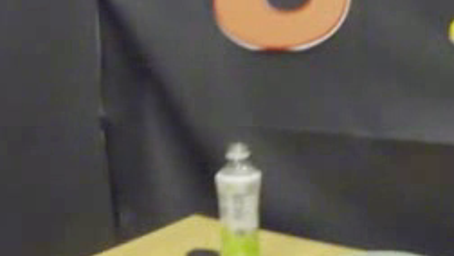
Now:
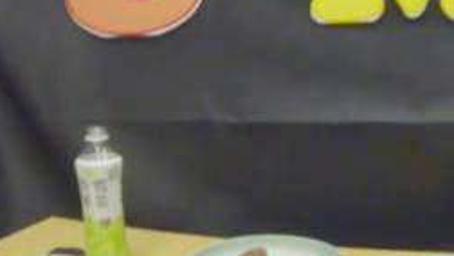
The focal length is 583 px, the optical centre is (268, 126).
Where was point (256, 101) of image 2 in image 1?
[397, 120]
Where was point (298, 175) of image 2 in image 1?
[432, 193]
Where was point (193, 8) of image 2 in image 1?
[337, 24]
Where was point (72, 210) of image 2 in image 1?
[213, 214]
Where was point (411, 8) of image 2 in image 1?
out of view
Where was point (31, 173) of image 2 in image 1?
[179, 172]
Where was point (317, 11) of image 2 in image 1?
out of view
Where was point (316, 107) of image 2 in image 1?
out of view
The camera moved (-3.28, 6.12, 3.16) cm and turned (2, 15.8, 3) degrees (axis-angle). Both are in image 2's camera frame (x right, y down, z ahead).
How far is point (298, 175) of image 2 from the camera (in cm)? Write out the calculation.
Match in image 1: (432, 193)
Lens distortion: too large to triangulate
Depth by eye: about 92.0 cm
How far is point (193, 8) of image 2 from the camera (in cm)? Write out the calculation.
Match in image 1: (337, 24)
Lens distortion: too large to triangulate
Depth by eye: about 93.1 cm
